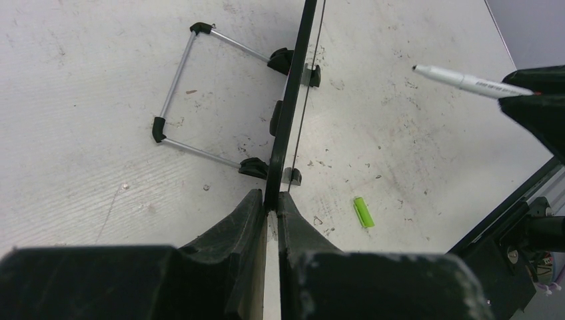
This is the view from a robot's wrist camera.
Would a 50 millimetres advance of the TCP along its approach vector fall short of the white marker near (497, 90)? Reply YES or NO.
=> YES
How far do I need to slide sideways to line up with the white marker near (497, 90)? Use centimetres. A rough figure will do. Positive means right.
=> 14
